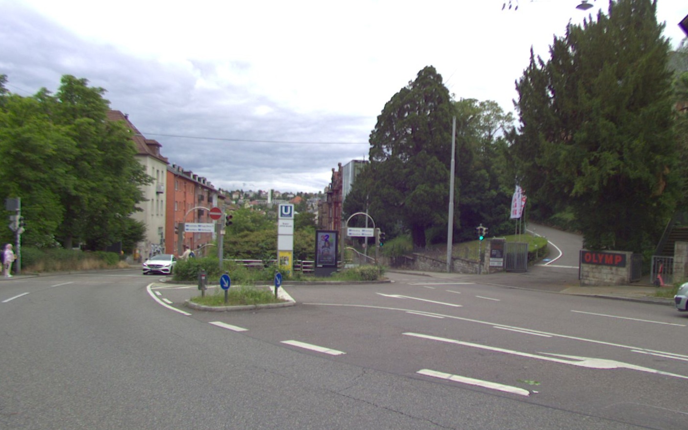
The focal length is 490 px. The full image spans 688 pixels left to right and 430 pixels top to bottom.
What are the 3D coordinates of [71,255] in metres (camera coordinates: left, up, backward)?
(17.31, -2.56, -32.16)

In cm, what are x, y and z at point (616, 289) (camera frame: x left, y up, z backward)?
(-1174, -310, -2028)

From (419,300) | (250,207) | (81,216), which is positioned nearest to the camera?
(419,300)

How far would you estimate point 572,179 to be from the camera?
21434mm

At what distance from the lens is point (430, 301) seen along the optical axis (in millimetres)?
14686

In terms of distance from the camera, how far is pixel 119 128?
1437 inches

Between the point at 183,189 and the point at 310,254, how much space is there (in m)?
55.3

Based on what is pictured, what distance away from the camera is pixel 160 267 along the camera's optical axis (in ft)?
111

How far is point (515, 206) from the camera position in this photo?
155 feet

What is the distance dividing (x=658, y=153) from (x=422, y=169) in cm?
2920

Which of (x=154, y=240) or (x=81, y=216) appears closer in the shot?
(x=81, y=216)

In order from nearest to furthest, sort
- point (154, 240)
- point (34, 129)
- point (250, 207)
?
point (34, 129), point (250, 207), point (154, 240)

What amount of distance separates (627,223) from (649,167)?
169 inches

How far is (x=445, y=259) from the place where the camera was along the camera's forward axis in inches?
1747

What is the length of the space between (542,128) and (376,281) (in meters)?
10.8

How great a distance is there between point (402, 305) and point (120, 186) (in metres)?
28.7

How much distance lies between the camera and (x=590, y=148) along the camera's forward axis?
21.1m

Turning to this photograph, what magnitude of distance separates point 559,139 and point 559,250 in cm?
1994

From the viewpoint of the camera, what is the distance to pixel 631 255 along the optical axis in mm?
22099

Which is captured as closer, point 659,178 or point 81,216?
point 659,178

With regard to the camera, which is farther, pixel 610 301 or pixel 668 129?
pixel 668 129

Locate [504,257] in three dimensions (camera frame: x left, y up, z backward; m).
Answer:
(-11.13, -2.86, -33.07)

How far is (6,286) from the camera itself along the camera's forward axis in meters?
19.8
